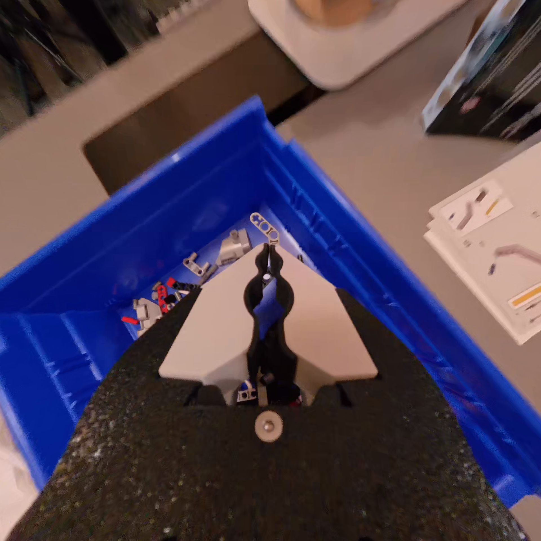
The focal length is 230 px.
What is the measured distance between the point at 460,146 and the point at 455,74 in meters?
0.07

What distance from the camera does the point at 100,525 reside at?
3.8 cm

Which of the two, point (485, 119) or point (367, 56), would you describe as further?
point (367, 56)

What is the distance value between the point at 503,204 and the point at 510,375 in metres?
0.15

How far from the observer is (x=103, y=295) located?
7.55 inches

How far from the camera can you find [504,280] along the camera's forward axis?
0.21 metres

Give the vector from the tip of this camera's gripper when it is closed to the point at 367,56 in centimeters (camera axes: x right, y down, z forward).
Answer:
(10.5, -21.7, 9.3)

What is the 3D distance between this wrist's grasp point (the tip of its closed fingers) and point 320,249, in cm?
5.0

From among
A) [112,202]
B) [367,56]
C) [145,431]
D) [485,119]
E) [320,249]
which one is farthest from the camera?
[367,56]

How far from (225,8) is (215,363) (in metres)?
0.39

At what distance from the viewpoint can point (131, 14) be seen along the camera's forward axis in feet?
3.83

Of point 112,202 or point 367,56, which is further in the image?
point 367,56

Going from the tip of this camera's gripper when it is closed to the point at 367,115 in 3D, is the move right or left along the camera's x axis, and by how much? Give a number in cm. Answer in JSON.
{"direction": "right", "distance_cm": 10.2}

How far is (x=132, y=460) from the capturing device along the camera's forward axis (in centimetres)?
4.5

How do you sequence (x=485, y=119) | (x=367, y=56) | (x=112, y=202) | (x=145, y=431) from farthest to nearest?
(x=367, y=56)
(x=485, y=119)
(x=112, y=202)
(x=145, y=431)

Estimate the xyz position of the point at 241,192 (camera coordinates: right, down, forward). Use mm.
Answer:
(-25, -67, 195)

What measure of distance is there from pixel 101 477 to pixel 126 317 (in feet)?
0.67

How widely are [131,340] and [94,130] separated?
239mm

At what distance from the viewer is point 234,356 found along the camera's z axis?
2.70 inches

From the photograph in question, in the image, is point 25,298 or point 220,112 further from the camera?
point 220,112

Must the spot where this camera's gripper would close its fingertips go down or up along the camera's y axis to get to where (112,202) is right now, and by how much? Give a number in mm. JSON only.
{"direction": "up", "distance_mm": 25}

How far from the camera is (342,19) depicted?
15.1 cm

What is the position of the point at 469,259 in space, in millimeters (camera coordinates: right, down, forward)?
(186, -10, 213)

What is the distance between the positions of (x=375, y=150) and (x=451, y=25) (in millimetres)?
170

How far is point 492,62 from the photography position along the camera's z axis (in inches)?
6.48

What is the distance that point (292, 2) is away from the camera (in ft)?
0.85

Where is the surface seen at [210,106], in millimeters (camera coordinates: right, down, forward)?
(-67, -182, 252)
